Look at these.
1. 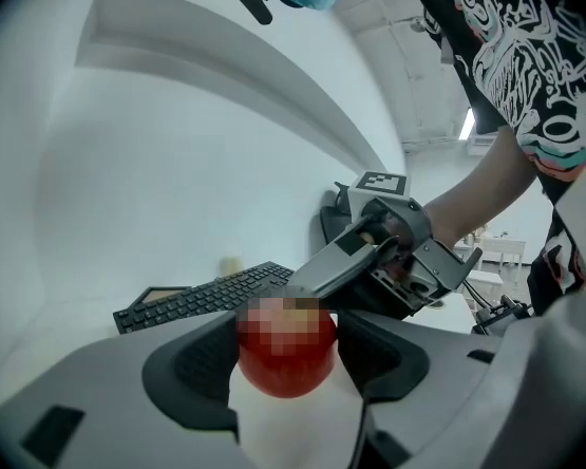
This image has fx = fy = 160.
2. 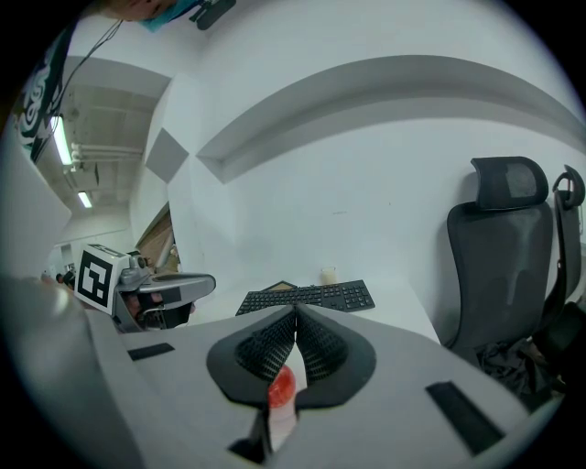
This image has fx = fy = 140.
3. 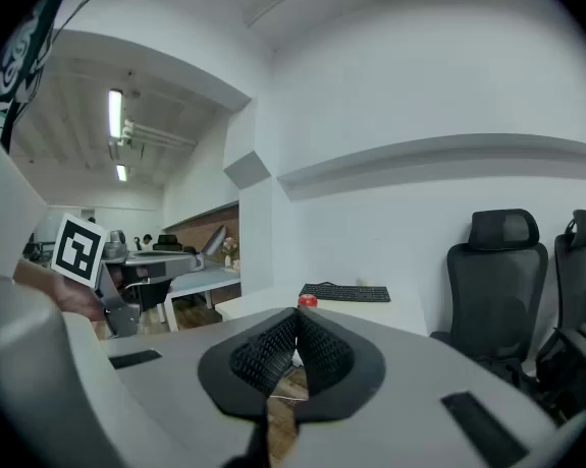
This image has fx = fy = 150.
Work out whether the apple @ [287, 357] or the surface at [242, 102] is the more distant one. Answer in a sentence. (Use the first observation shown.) When the apple @ [287, 357] and the surface at [242, 102] are compared by camera distance, the farther is the surface at [242, 102].
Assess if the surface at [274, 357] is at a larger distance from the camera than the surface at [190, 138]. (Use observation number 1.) nope
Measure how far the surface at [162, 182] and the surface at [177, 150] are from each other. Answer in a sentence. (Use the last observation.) Between the surface at [162, 182] and the surface at [177, 150], the distance is 2491 mm.
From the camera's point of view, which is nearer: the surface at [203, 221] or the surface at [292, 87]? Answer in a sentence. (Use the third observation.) From the camera's viewpoint, the closer of the surface at [203, 221] and the surface at [292, 87] is the surface at [292, 87].
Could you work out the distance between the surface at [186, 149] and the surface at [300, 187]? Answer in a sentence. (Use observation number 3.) The vector from the surface at [186, 149] to the surface at [300, 187] has a length of 3379 mm.
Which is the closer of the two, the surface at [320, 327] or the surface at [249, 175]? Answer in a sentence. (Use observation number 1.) The nearer to the camera, of the surface at [320, 327] and the surface at [249, 175], is the surface at [320, 327].
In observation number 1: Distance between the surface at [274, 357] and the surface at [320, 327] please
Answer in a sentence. Measured in 3D, the distance from the surface at [274, 357] to the surface at [320, 327] is 30 mm.
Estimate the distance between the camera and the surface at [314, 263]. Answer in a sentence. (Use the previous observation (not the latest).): The surface at [314, 263] appears at a camera distance of 574 mm.
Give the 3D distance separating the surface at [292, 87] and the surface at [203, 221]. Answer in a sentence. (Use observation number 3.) Measured in 3D, the distance from the surface at [292, 87] to the surface at [203, 221] is 2340 mm.
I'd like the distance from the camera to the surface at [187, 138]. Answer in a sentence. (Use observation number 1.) By my estimate, the surface at [187, 138] is 351 mm from the camera.
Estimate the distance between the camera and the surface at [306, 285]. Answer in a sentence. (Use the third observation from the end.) The camera is separated from the surface at [306, 285] by 116 mm.
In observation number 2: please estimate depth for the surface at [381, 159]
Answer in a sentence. The range from the camera to the surface at [381, 159] is 402 mm.
